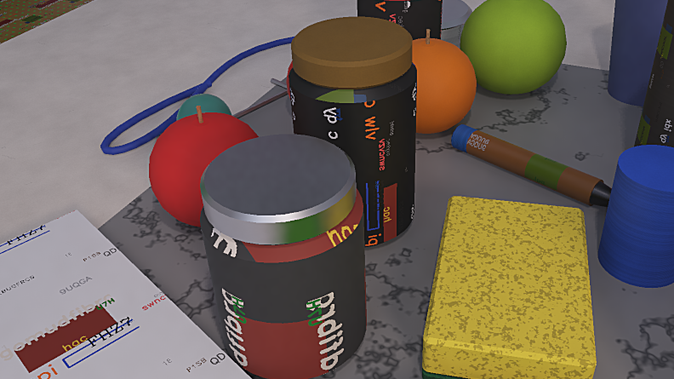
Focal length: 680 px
Q: When you look at this photo, can you tell me which of the two, the jar @ [286, 255] or pixel [563, 294], is positioned farther away from the camera that took it?
A: pixel [563, 294]
Q: How far away from the viewer does the sponge @ [511, 301] sit, in inches? Number only.
A: 12.6
Q: Estimate the true distance between the jar @ [286, 255] and the sponge @ [511, 301]. Answer in inches. Number only.
A: 4.5
